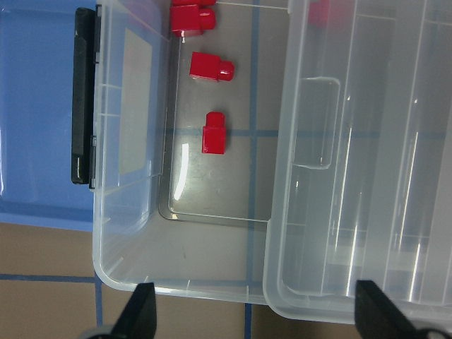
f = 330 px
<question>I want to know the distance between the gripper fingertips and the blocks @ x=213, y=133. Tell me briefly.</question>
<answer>The blocks @ x=213, y=133 sits 0.303 m from the gripper's fingertips.</answer>
